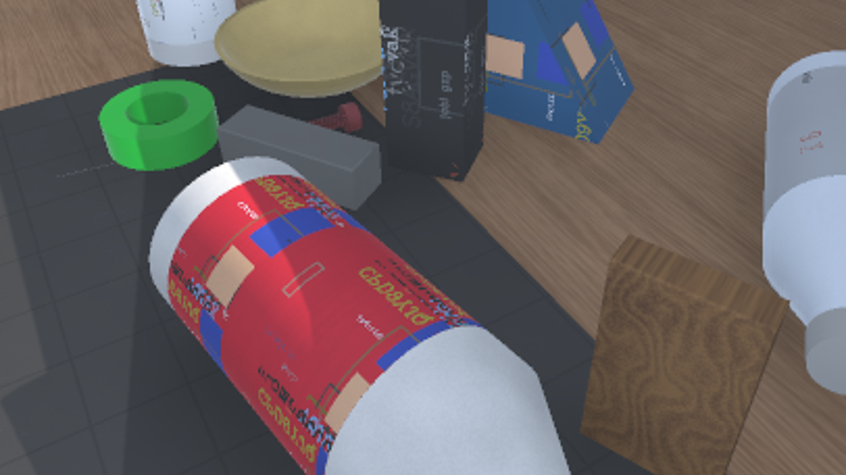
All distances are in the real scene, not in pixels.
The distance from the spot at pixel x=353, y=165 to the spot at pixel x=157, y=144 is 0.11 metres.
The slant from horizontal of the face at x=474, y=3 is 90 degrees.
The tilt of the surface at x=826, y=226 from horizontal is 40 degrees.
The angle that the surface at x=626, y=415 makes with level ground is 90 degrees.
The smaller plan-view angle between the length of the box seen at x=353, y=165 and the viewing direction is 61 degrees.
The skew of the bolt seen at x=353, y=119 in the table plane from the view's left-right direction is 26 degrees.
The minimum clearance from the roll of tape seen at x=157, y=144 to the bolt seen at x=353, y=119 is 0.04 metres.
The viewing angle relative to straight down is 48 degrees.
